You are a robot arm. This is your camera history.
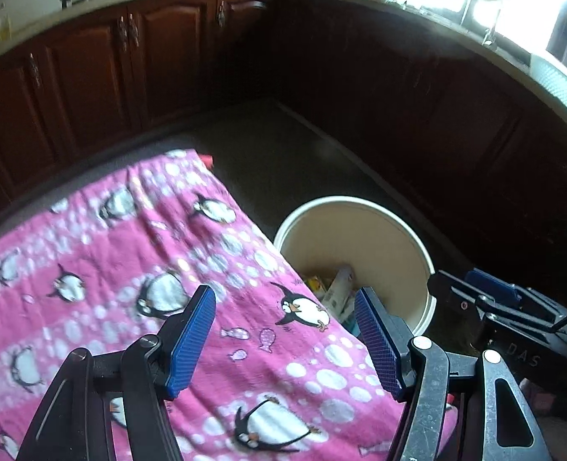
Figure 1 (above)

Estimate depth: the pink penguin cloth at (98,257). Around 22.3 centimeters.
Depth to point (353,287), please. The camera is 56.7 centimeters from point (353,287).
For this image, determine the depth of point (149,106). 100.1 centimeters or so.
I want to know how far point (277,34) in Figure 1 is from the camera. Estimated at 110.2 centimeters.
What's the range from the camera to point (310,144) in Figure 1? Point (310,144) in Figure 1 sits about 128.3 centimeters away.
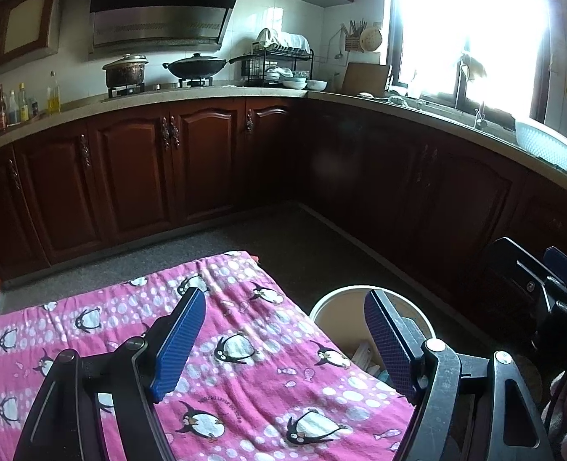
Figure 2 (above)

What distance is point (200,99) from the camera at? 107.9 centimeters or so.
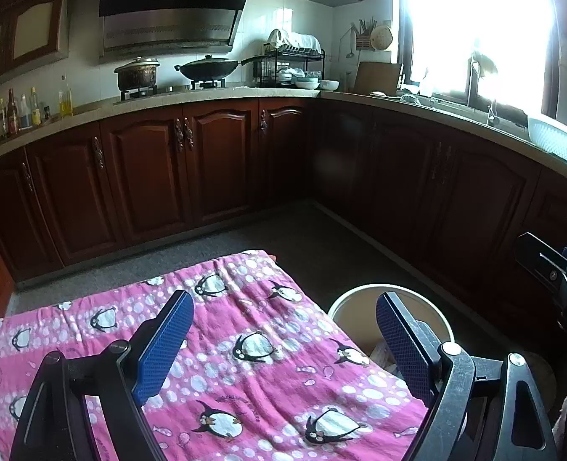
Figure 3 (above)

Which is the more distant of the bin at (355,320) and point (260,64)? Point (260,64) lies farther out.
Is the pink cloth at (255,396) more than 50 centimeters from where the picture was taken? nope
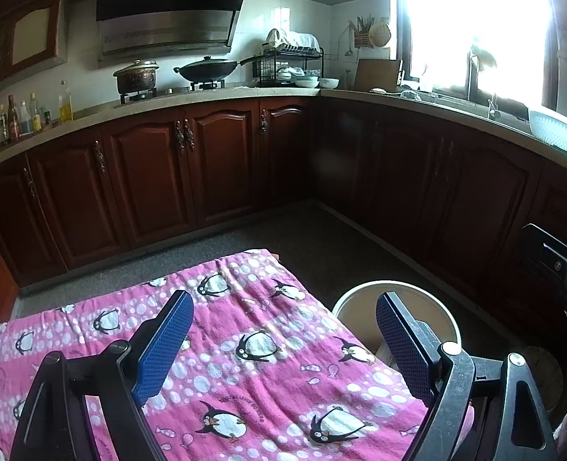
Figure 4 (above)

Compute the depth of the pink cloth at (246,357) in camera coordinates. Estimated at 29.4 centimeters.
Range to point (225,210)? Around 143.6 centimeters.
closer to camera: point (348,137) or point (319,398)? Point (319,398) is closer.
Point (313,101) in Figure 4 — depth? 139.6 centimeters, roughly.
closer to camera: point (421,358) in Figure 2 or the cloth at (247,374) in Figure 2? point (421,358) in Figure 2
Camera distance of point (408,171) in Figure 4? Somewhere near 107.1 centimeters.
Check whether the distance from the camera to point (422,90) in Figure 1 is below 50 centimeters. nope
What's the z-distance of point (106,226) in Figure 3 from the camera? About 108.3 centimeters.
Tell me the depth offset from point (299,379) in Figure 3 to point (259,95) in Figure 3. I'd say 92.3 centimeters.
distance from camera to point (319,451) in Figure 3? It's about 18.9 centimeters away.
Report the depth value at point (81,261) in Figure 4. Its depth is about 104.9 centimeters.
